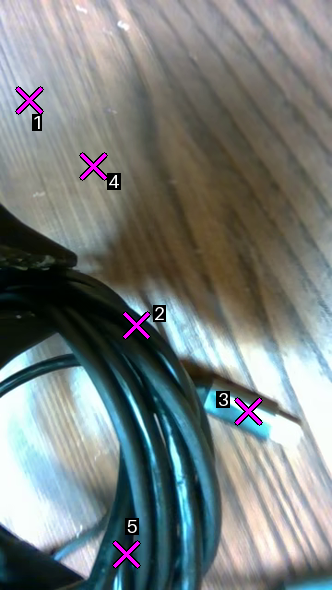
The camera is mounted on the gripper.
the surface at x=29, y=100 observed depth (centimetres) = 11.7
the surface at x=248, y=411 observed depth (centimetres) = 9.1
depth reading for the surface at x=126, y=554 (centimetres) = 7.8
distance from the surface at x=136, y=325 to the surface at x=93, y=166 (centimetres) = 6.4
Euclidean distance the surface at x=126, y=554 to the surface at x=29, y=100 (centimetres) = 15.7
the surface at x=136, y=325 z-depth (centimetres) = 8.2
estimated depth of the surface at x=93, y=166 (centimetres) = 10.8
